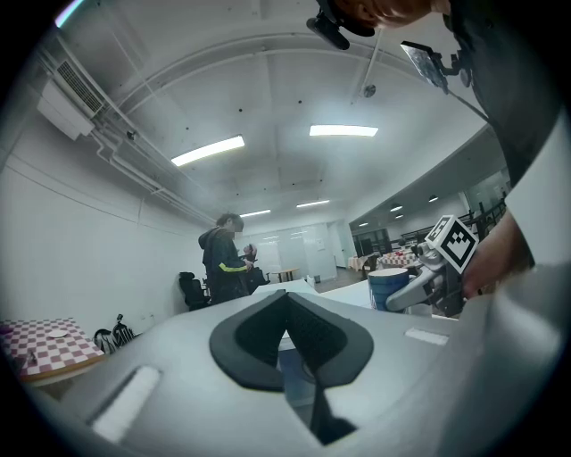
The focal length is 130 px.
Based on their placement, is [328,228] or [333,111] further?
[328,228]

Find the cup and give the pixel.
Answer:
[388,286]

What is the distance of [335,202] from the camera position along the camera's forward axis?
644.4 centimetres

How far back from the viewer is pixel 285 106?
6.767ft

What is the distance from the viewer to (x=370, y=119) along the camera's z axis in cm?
234.9

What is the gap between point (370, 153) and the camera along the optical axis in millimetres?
3517

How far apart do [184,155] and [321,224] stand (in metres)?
5.65

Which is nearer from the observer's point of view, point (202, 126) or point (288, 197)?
point (202, 126)

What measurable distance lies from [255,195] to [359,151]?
13.421ft

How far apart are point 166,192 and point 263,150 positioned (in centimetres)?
245.8

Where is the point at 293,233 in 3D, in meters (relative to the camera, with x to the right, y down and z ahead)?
(0.308, 0.296, 6.032)

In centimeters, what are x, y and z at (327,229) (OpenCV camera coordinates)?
(204.5, 14.7, 644.4)

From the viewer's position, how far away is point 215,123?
2.08 m

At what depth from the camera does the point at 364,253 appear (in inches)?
154.22

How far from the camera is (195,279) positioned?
257.2cm

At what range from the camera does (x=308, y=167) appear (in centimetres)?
410.5

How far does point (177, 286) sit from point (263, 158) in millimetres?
4035

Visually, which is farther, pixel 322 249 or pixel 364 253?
pixel 322 249
